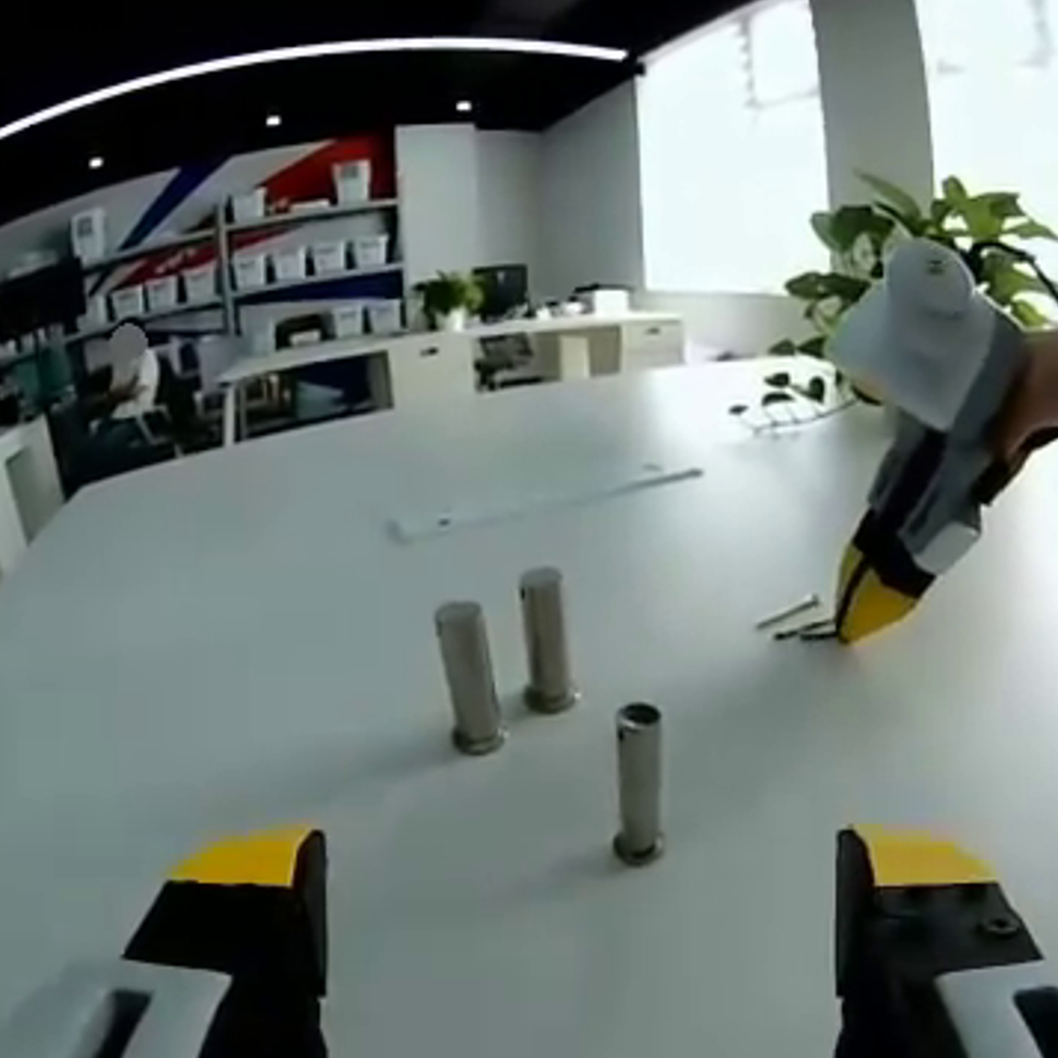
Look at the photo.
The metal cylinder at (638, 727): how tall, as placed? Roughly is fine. 0.06 metres.
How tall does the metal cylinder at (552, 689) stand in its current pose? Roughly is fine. 0.06 metres.
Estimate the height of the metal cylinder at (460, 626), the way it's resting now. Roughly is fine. 0.06 metres.
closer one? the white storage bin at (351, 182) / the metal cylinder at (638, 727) The metal cylinder.
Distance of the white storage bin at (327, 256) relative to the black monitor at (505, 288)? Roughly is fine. 2.00 metres.
